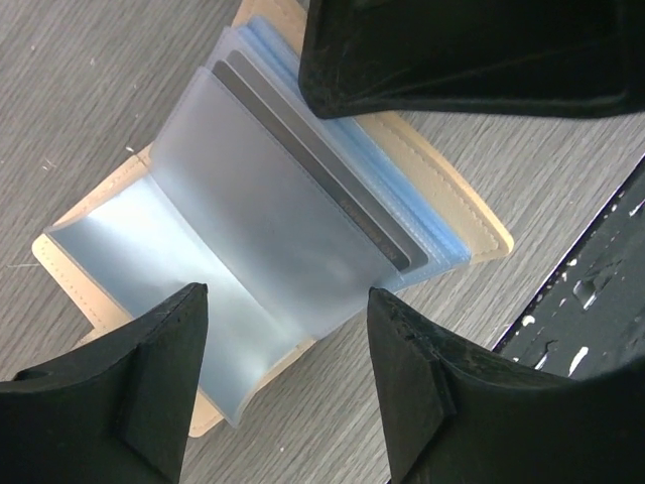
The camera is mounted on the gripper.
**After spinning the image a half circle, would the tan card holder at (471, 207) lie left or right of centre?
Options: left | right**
left

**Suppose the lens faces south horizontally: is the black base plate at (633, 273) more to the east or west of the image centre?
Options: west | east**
west

